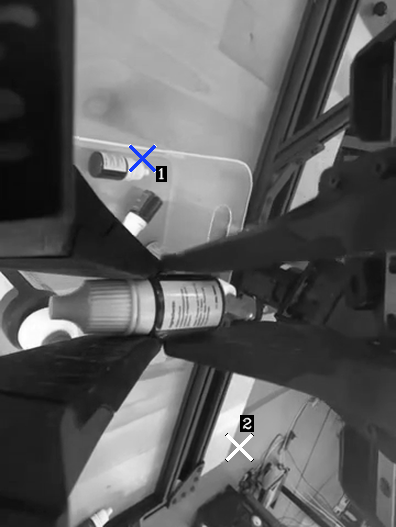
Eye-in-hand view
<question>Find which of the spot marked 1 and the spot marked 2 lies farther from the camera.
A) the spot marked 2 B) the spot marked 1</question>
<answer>A</answer>
